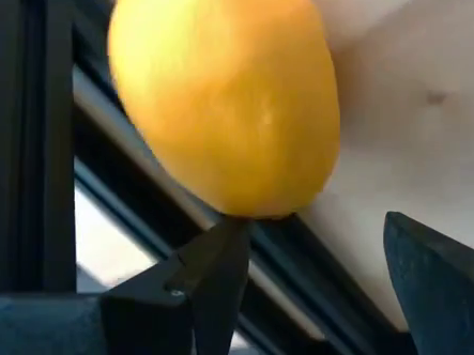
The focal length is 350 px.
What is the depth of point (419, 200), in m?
0.138
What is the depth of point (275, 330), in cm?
16.5
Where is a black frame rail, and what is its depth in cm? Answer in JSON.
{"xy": [15, 132], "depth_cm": 8.8}
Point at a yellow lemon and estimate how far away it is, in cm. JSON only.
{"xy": [224, 88], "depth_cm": 8.2}
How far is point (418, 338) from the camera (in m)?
0.079
